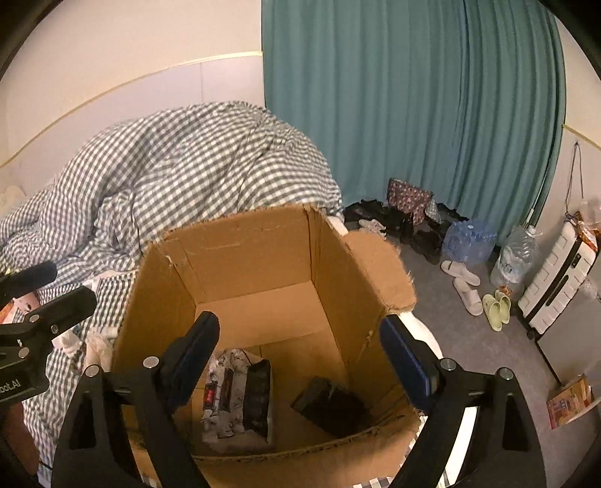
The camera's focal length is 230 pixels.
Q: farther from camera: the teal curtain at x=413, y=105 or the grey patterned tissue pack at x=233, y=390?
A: The teal curtain.
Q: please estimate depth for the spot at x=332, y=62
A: 1011 mm.
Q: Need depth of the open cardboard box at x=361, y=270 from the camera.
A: 203 mm.
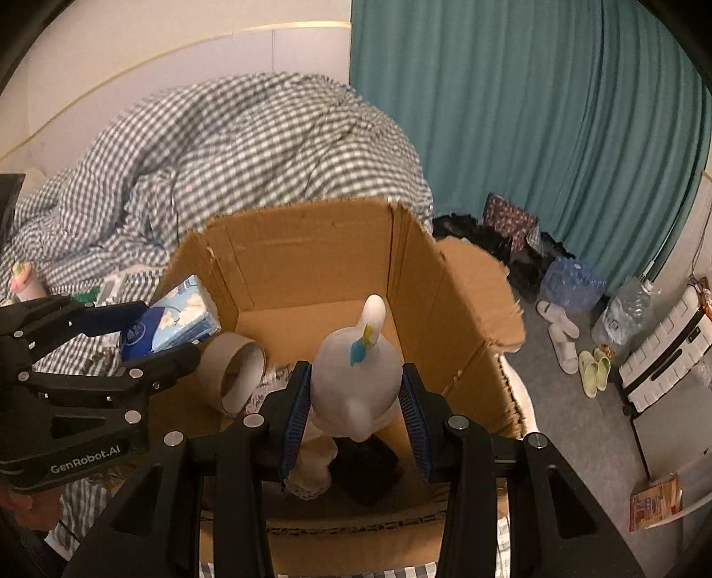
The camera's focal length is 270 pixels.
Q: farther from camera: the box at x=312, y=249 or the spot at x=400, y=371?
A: The box at x=312, y=249.
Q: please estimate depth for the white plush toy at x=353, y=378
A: 102 mm.
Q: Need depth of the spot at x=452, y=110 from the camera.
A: 1119 mm.
